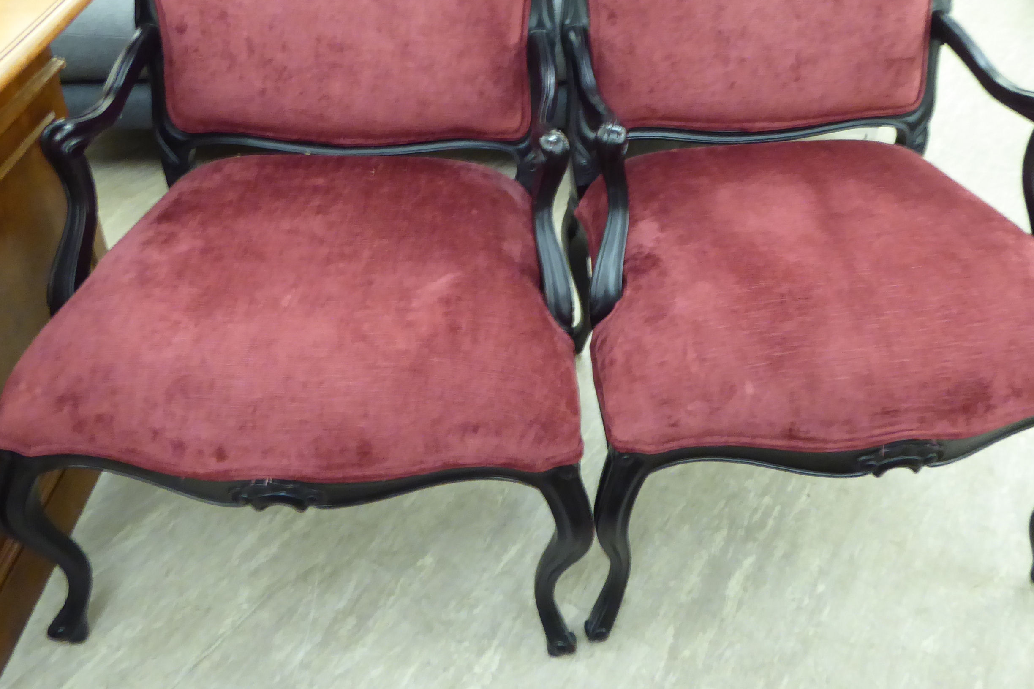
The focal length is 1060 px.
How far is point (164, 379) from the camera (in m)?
1.161
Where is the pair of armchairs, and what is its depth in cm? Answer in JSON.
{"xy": [475, 264], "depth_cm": 130.7}
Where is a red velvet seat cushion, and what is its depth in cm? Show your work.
Pixel: (310, 331)
Opposite edges: (17, 365), (544, 306)
Size in pixels = √((544 − 17)² + (365 − 306)²) = 530 px
Real size ≈ 60.4 cm
Depth = focal length × real size / size in pixels = 1060 × 60.4 / 530 = 120.8 cm
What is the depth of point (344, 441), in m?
1.152
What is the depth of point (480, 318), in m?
1.233
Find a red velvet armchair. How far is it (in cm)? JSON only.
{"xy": [330, 216], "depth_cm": 137.3}
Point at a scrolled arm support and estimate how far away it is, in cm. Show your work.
Pixel: (547, 178)
Opposite edges: (537, 30), (569, 332)
Size in pixels = √((569 − 537)² + (332 − 30)²) = 304 px
Real size ≈ 38.9 cm
Depth = focal length × real size / size in pixels = 1060 × 38.9 / 304 = 135.6 cm
